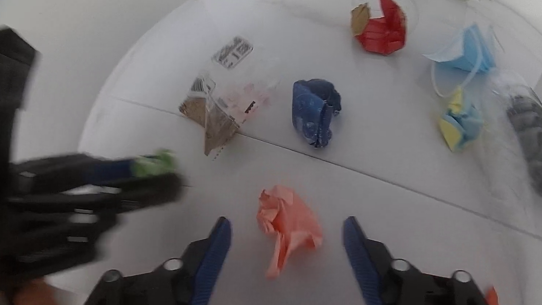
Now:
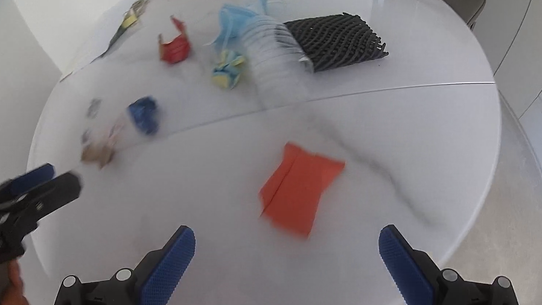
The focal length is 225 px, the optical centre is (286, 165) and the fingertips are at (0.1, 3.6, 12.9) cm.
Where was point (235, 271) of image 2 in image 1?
out of view
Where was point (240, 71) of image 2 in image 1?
[474, 136]
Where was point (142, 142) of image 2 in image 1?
[297, 151]
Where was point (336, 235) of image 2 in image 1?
out of view
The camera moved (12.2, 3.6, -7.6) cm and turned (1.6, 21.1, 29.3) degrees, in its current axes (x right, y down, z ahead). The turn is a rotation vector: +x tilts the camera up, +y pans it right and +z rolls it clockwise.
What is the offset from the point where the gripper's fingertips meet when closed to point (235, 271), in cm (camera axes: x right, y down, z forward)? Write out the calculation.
Match in image 1: out of view, so can't triangulate
Depth ≈ 16.8 cm
Right of the camera ≈ -4.2 cm
Down from the camera ≈ 8.8 cm
From the fingertips = (right, down, depth) - fingertips = (-4.2, 8.8, 16.8) - (0.1, 3.6, 12.9) = (-4.3, 5.2, 3.9) cm
Between the fingers? no
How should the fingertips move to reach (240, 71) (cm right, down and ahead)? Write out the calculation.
Match in image 1: (474, 136)
Lens distortion: too large to triangulate
Depth ≈ 25.5 cm
Right of the camera ≈ -5.7 cm
Down from the camera ≈ -11.4 cm
From the fingertips = (right, down, depth) - fingertips = (-5.7, -11.4, 25.5) - (0.1, 3.6, 12.9) = (-5.8, -15.0, 12.6) cm
Between the fingers? no
